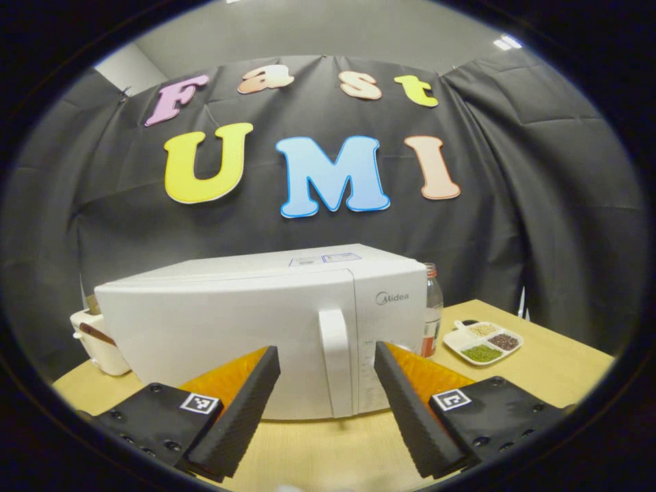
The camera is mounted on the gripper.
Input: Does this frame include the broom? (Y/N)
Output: N
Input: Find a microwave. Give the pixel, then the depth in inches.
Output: <268, 329>, 7.9 inches
